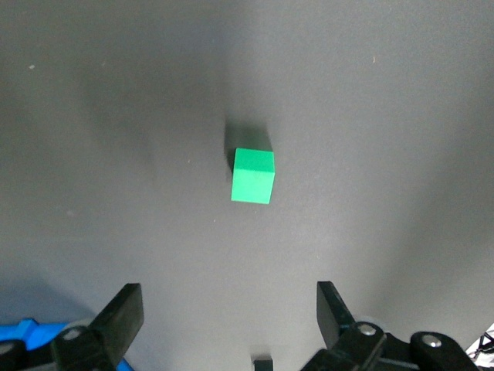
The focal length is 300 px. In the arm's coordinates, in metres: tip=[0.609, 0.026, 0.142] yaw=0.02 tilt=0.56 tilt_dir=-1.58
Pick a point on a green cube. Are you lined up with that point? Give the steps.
Green cube: pixel (252, 165)
Going straight down, the gripper lands at: (238, 179)
Offset right in the picture ≈ 0.012 m
Offset up in the picture ≈ 0.010 m
Picture right, in the arm's axes = (cos(yaw), sin(yaw)) = (cos(0.02), sin(0.02)) = (1.000, 0.020)
Picture up, in the arm's axes = (-sin(yaw), cos(yaw)) = (-0.020, 1.000)
Move = offset right * picture right + offset up * picture up = 0.012 * (1.000, 0.020) + 0.010 * (-0.020, 1.000) = (0.012, 0.010) m
New position = tip + move = (0.609, 0.026) + (0.012, 0.010) = (0.621, 0.036) m
Length of the move = sqrt(0.012^2 + 0.010^2) = 0.016 m
Lined up (within 0.02 m)? 0.016 < 0.02, so yes
